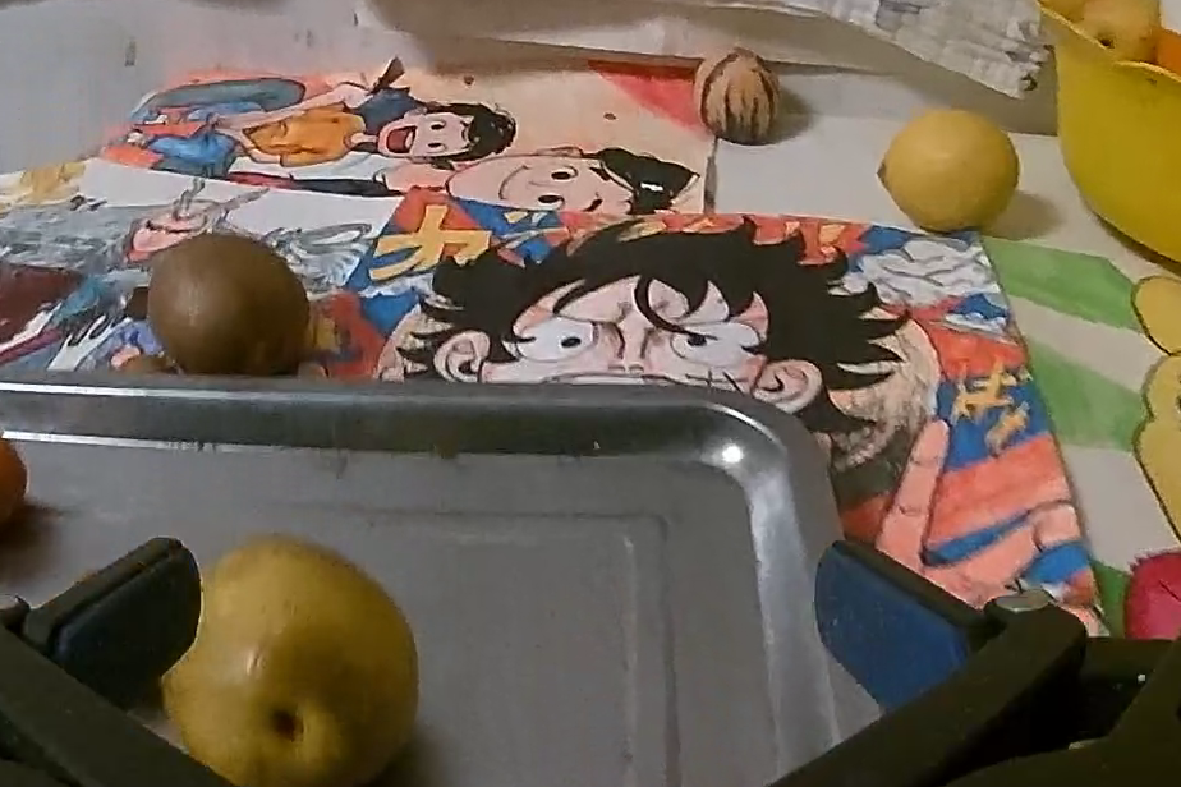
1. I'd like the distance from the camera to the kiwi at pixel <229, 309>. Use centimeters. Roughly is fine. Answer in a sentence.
From the viewpoint of this photo, the kiwi at pixel <229, 309> is 32 cm away.
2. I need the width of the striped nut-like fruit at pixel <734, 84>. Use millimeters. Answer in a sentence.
The width of the striped nut-like fruit at pixel <734, 84> is 44 mm.
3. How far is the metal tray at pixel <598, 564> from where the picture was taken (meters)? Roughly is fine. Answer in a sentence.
The distance from the camera to the metal tray at pixel <598, 564> is 0.25 m.
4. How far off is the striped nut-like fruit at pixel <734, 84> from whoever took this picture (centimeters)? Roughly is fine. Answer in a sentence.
The camera sees the striped nut-like fruit at pixel <734, 84> at a depth of 49 cm.
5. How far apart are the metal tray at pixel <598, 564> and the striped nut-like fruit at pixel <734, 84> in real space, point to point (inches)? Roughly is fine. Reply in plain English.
Straight-line distance, the metal tray at pixel <598, 564> to the striped nut-like fruit at pixel <734, 84>: 13 in.
